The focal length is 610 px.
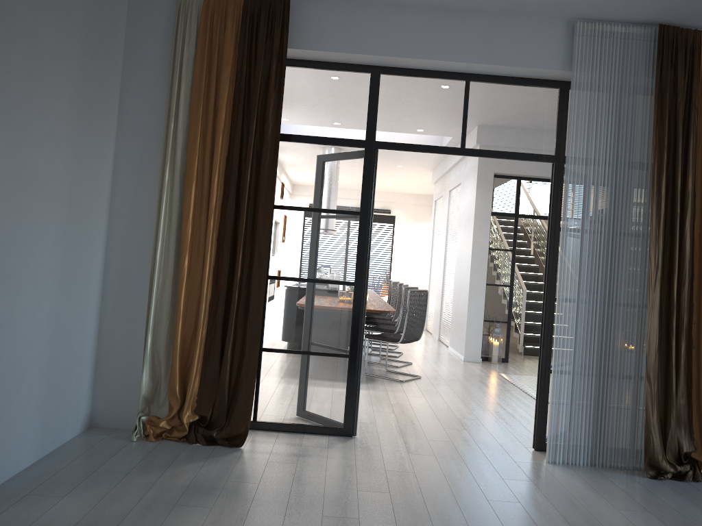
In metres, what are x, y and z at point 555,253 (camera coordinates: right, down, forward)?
(1.49, 0.04, 4.42)

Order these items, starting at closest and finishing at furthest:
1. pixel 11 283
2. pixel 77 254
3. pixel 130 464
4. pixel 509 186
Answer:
1. pixel 11 283
2. pixel 130 464
3. pixel 77 254
4. pixel 509 186

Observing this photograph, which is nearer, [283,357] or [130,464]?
[130,464]

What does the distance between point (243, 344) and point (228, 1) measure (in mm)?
2347

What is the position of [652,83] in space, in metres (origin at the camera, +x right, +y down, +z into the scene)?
(2.10, -1.13, 4.22)

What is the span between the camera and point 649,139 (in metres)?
4.21

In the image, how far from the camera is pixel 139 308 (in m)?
4.16

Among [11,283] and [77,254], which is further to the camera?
[77,254]

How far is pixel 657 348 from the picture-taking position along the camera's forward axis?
400cm

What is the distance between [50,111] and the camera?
3.27 meters

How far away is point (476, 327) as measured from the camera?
28.2 ft

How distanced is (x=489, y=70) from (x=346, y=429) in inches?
109

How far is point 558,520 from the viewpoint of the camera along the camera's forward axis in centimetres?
314

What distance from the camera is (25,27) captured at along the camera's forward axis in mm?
2963

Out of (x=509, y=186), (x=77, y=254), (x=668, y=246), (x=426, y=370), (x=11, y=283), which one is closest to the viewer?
(x=11, y=283)

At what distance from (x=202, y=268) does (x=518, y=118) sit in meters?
2.51

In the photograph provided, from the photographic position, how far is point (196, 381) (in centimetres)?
404

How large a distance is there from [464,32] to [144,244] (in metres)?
2.66

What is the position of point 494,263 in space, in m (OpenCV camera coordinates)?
(2.08, 0.24, 8.80)

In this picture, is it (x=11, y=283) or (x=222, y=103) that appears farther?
(x=222, y=103)

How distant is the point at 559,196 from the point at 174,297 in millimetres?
2829

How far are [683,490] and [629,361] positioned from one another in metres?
0.83

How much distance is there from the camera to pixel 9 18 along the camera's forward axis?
2.83m
